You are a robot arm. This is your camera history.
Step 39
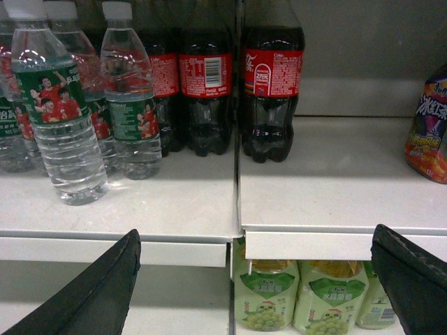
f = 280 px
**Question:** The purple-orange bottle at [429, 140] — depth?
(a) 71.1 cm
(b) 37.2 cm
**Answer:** b

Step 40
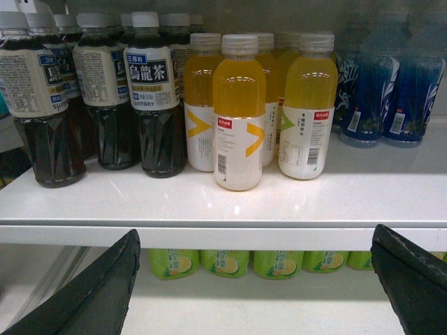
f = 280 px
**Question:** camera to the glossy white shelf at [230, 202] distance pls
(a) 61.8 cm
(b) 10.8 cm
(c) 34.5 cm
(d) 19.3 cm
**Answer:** c

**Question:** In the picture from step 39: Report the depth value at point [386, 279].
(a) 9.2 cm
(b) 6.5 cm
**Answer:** a

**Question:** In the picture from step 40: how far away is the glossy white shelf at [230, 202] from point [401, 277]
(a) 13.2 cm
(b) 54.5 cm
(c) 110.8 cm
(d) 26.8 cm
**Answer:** d

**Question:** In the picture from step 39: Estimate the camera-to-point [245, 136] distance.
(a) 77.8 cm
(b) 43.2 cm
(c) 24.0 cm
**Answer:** b

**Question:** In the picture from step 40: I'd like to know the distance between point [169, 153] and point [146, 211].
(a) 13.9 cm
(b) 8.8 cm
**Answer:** b

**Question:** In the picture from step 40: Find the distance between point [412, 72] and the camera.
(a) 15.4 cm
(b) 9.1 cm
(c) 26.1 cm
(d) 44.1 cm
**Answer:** d

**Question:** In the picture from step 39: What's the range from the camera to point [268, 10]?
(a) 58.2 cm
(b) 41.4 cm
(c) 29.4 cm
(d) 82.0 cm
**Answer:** b

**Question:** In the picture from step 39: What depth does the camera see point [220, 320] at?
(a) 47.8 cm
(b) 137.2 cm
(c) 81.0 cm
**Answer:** a

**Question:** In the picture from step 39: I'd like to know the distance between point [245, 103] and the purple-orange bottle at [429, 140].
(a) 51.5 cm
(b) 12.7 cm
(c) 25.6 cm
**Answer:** c

